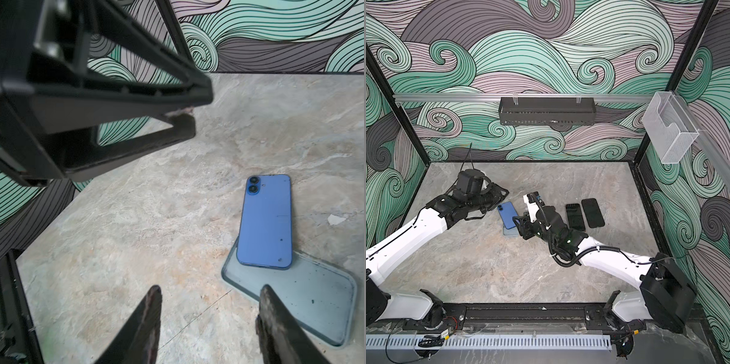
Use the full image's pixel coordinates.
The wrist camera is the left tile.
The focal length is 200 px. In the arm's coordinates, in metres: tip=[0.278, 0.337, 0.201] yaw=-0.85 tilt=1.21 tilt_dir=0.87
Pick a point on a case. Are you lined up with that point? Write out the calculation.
Case: pixel (309, 299)
Spot straight below the gripper: (269, 339)
Gap right in the picture ≈ 0.054 m
Gap up in the picture ≈ 0.034 m
Picture right, in the arm's axes = (cos(yaw), sin(yaw)) = (cos(-0.85), sin(-0.85)) = (0.660, -0.751)
Picture up, in the arm's axes = (-sin(yaw), cos(yaw)) = (0.751, 0.660)
Move = gap right × picture right + gap up × picture up = 0.054 × (0.660, -0.751) + 0.034 × (0.751, 0.660) = (0.061, -0.018) m
New position = tip + move = (0.278, 0.337) + (0.061, -0.018) = (0.339, 0.319) m
Distance to move = √(0.061² + (-0.018)²) = 0.064 m
Lined up (within 0.02 m)? 0.064 ≥ 0.02, so no
